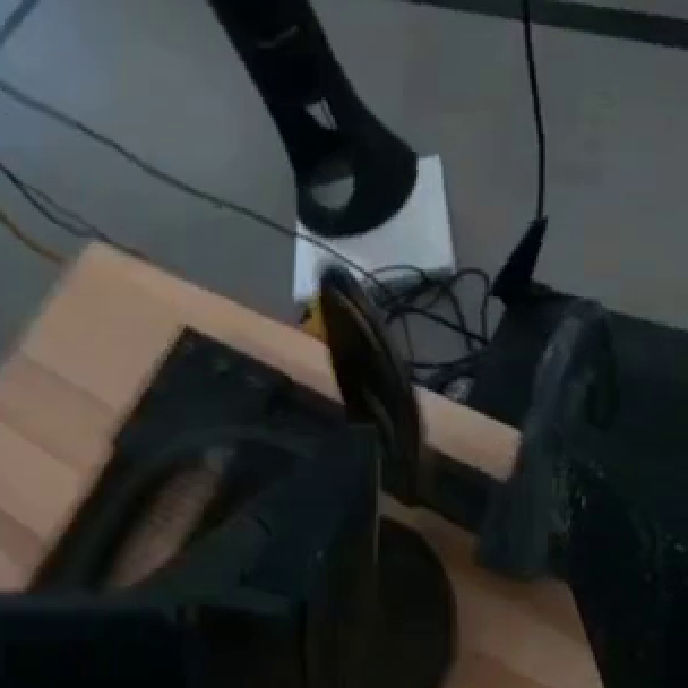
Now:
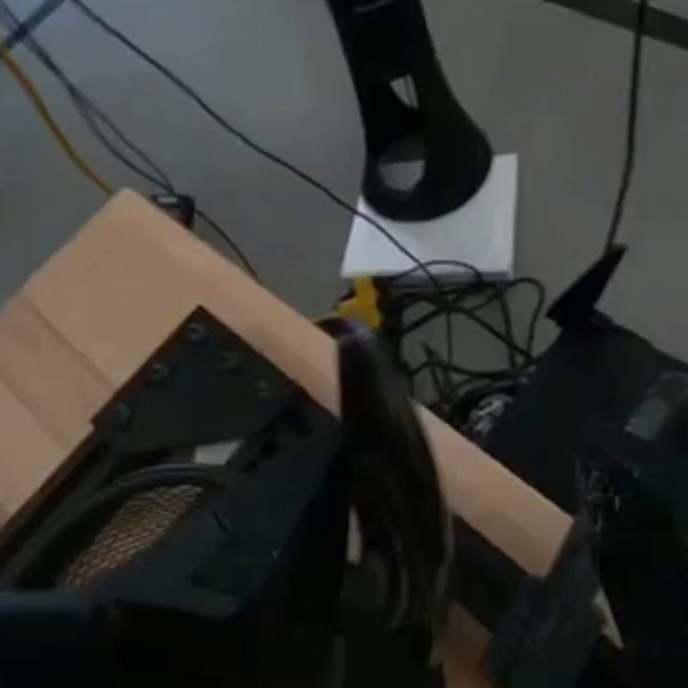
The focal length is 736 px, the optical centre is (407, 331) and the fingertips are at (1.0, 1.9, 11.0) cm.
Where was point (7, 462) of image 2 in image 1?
[36, 497]
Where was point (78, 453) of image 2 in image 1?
[102, 471]
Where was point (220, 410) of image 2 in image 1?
[221, 406]
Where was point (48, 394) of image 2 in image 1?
[61, 430]
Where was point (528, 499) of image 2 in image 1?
[485, 425]
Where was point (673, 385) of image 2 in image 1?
[583, 307]
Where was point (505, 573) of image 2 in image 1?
[477, 483]
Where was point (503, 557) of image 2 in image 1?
[471, 470]
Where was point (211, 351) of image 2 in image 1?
[202, 361]
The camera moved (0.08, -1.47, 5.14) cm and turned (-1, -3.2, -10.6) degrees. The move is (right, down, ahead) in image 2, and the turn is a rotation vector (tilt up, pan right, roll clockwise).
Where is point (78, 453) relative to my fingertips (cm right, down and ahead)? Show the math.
Match in image 1: (102, 471)
Lens distortion: small
With the camera's turn undone = (102, 471) rotated by (1, 3.2, 10.6) degrees = (131, 402)
Parallax in x = 131 - 78 = 53 px
Pixels from centre = 131 - 407 = -276 px
Depth = (focal length * move right - pixels from centre * move ahead) / parallax = (736 * 0.08 - (-276) * 5.14) / 53 = (58.88 - (-1418.64)) / 53 = 1477.52 / 53 = 27.9 cm
Right of the camera = (x - centre x) * depth / focal length = (78 - 407) * 27.9 / 736 = -12.5 cm
Down from the camera = (y - centre y) * depth / focal length = (453 - 331) * 27.9 / 736 = 4.6 cm
Offset = (right, down, depth) - fingertips = (-12.5, 4.6, 27.9) - (1.0, 1.9, 11.0) = (-13.5, 2.7, 16.9) cm
Between the fingers? no
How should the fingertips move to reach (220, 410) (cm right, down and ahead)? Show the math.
Match in image 1: (221, 406)
Lens distortion: small
With the camera's turn undone = (221, 406) rotated by (1, 3.2, 10.6) degrees = (255, 361)
Parallax in y = 361 - 410 = -49 px
Pixels from centre = 361 - 331 = 30 px
Depth = (focal length * move down - pixels from centre * move ahead) / parallax = (736 * (-1.47) - 30 * 5.14) / (-49) = (-1081.92 - 154.2) / (-49) = -1236.12 / (-49) = 25.2 cm
Right of the camera = (x - centre x) * depth / focal length = (220 - 407) * 25.2 / 736 = -6.4 cm
Down from the camera = (y - centre y) * depth / focal length = (410 - 331) * 25.2 / 736 = 2.7 cm
Offset = (right, down, depth) - fingertips = (-6.4, 2.7, 25.2) - (1.0, 1.9, 11.0) = (-7.4, 0.8, 14.2) cm
Between the fingers? no
